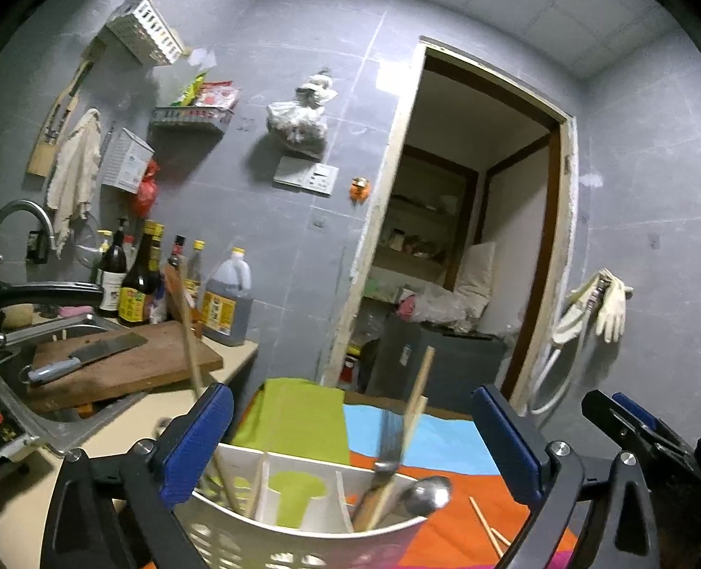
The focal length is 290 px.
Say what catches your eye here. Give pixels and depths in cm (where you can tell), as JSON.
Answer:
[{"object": "colourful cloth", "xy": [442, 447], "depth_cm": 43.4}, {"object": "fork", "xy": [388, 451], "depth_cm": 17.9}, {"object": "spoon", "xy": [426, 496], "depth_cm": 15.1}, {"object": "curved faucet", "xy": [27, 203]}, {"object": "white slotted utensil holder", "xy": [301, 555]}, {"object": "sink", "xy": [43, 423]}]

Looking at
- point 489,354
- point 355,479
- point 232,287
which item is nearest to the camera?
point 355,479

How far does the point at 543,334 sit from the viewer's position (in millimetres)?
863

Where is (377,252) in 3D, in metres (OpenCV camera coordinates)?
(0.196, -0.239, 2.124)

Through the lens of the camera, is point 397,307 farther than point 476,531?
Yes

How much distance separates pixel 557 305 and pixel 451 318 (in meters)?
0.540

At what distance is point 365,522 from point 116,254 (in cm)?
78.5

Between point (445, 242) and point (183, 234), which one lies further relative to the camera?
point (445, 242)

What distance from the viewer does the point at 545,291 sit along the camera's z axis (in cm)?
90.5

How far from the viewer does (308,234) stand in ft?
2.599

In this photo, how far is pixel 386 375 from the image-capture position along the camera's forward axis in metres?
1.451

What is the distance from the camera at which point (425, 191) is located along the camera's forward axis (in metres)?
2.127

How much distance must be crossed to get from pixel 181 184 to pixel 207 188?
104 mm

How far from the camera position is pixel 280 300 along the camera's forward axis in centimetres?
79.3

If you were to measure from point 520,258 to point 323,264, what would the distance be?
1.139m

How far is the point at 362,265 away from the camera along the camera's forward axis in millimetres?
819

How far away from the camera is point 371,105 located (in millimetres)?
788

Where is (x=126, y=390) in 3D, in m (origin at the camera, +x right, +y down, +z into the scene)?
(-0.335, 0.151, 0.310)
